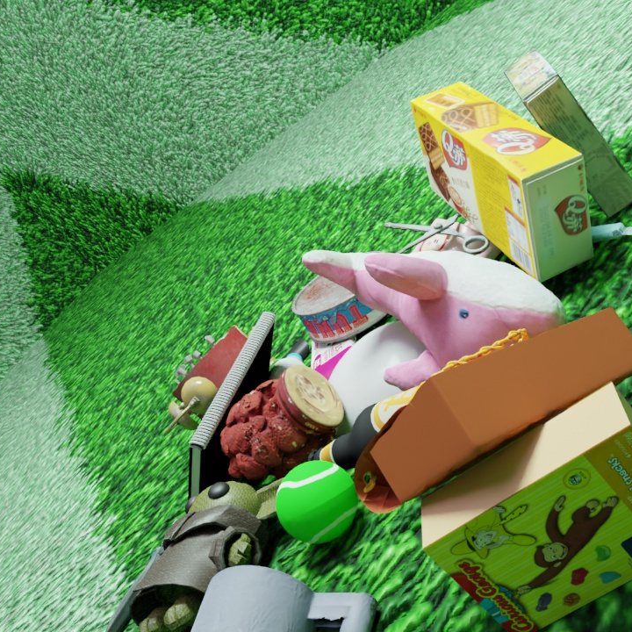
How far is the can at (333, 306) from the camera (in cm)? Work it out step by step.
Edges: (299, 291), (364, 332)
True size ≈ 9.1 cm
Apparent size = √((364 - 299)² + (332 - 291)²) = 77 px
Focal length ≈ 810 px
Distance = focal length × true size / apparent size = 810 × 9.1 / 77 = 95.7 cm
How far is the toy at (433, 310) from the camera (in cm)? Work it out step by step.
Edges: (302, 258), (562, 321)
True size ≈ 23.3 cm
Apparent size = √((562 - 302)² + (321 - 258)²) = 268 px
Distance = focal length × true size / apparent size = 810 × 23.3 / 268 = 70.4 cm
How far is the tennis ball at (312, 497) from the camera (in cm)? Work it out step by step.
Edges: (275, 502), (360, 502)
True size ≈ 6.8 cm
Apparent size = 360 - 275 = 85 px
Distance = focal length × true size / apparent size = 810 × 6.8 / 85 = 64.8 cm
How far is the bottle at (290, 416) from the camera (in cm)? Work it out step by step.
Edges: (227, 471), (338, 395)
True size ≈ 12.5 cm
Apparent size = √((338 - 227)² + (471 - 395)²) = 135 px
Distance = focal length × true size / apparent size = 810 × 12.5 / 135 = 75.0 cm
